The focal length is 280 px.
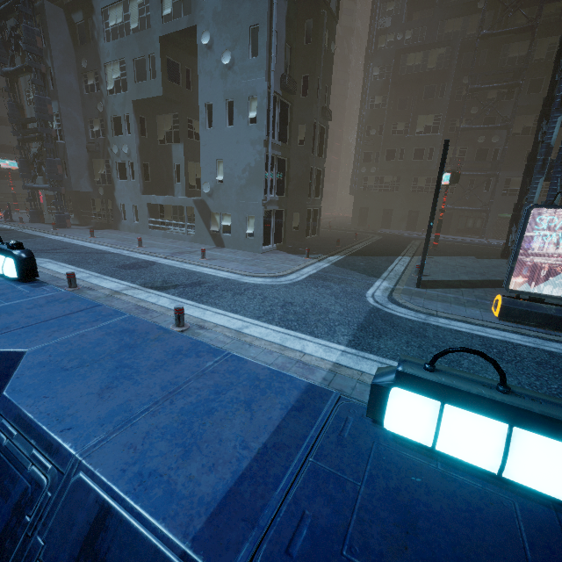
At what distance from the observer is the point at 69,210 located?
2736cm

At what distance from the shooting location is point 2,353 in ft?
7.36

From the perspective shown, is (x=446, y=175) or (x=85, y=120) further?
(x=85, y=120)

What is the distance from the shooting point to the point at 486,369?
5988 mm

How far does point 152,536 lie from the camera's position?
1.12m

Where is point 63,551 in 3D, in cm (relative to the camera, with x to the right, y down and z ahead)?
(-95, 118, 123)

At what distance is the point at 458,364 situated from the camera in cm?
610

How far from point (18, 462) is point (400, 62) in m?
40.4

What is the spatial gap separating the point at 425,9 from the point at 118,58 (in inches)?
1339

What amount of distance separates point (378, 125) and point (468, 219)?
606 inches

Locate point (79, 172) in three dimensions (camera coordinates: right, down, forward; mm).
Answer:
(-15823, -8515, 22062)

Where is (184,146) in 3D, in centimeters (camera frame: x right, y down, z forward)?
(-666, -934, 1947)

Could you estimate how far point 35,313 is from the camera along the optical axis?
2.92 meters

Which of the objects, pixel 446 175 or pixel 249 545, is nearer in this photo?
pixel 249 545

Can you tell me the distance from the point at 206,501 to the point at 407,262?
17.2 m

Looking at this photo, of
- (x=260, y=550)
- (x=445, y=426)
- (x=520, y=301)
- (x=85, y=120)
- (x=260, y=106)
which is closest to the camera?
(x=260, y=550)

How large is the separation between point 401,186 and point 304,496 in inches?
1497

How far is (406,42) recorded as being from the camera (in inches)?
1217

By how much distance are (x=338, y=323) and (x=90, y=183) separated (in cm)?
2454

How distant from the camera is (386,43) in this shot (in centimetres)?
3172

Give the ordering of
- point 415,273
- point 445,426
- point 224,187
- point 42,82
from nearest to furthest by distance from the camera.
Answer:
point 445,426, point 415,273, point 224,187, point 42,82

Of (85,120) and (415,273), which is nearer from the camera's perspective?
(415,273)

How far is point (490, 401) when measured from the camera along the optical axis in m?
1.35
